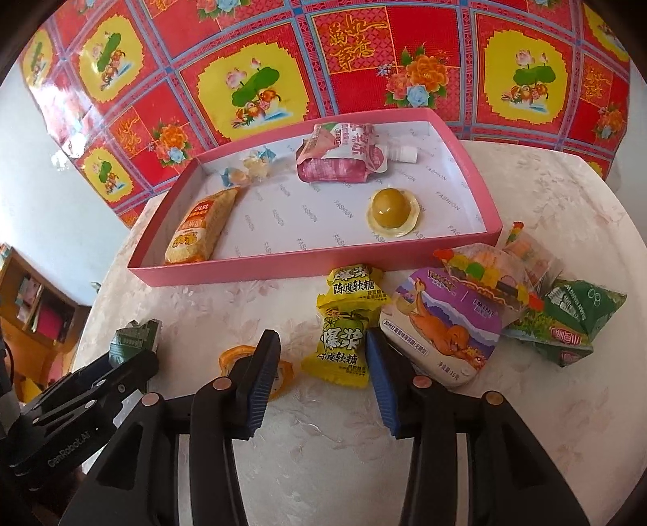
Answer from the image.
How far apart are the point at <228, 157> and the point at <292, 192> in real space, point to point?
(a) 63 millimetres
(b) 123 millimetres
(b)
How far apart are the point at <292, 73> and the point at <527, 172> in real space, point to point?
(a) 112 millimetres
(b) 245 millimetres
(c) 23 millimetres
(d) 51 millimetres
(b)
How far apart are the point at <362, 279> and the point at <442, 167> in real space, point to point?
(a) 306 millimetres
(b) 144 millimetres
(b)
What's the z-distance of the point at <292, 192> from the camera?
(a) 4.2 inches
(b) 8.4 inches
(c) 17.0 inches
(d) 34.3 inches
(b)
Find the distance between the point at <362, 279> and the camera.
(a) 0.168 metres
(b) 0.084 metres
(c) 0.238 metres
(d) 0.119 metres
(d)
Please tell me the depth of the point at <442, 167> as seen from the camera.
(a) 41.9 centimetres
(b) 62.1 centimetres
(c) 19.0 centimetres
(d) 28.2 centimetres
(c)
